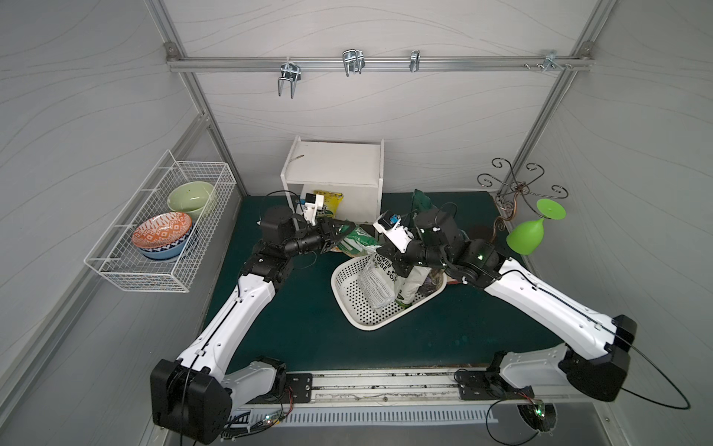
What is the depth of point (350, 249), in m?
0.774
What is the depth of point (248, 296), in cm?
49.5
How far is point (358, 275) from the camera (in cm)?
96.6
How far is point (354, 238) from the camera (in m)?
0.676
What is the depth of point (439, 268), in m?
0.541
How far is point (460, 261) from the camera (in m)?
0.493
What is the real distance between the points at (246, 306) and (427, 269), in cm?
35.3
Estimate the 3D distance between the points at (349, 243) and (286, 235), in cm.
21.9
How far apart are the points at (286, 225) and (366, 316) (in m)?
0.469
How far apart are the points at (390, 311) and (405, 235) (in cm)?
40.3
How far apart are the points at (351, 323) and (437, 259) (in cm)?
37.8
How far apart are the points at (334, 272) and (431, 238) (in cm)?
46.5
